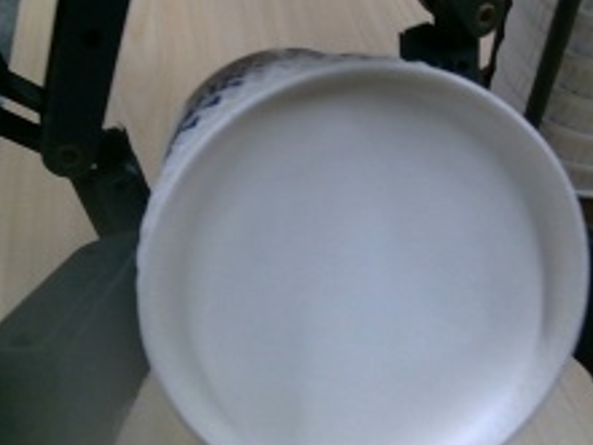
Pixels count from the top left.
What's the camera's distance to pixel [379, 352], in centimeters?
8.4 cm

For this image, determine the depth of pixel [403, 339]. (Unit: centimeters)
8.1 cm

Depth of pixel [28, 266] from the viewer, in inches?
9.6 in

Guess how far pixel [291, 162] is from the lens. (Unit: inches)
2.7 in

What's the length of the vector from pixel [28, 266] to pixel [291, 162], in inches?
8.2 in

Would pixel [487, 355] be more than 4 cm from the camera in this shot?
yes

